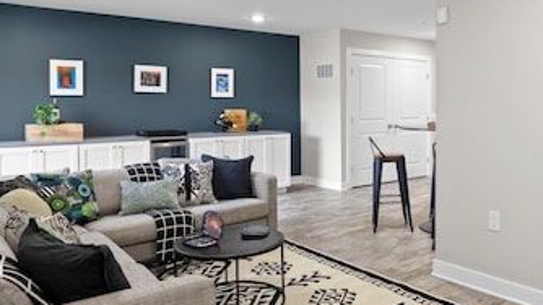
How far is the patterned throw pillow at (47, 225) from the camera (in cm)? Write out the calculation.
Opposite edges: (4, 235), (74, 226)
Actual size ≈ 37.0 cm
Size in the image = √((74 − 4)² + (235 − 226)²) = 71 px
Focal length ≈ 480 px
Depth = focal length × actual size ÷ size in the image = 480 × 37.0 ÷ 71 = 250.1 cm
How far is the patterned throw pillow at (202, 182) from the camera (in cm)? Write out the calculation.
Opposite edges: (199, 160), (202, 204)
Actual size ≈ 39.6 cm
Size in the image = √((202 − 199)² + (204 − 160)²) = 44 px
Depth = focal length × actual size ÷ size in the image = 480 × 39.6 ÷ 44 = 432.0 cm
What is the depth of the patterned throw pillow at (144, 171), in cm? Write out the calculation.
Opposite edges: (127, 174), (161, 170)
Actual size ≈ 29.3 cm
Size in the image = √((161 − 127)² + (174 − 170)²) = 34 px
Depth = focal length × actual size ÷ size in the image = 480 × 29.3 ÷ 34 = 413.6 cm
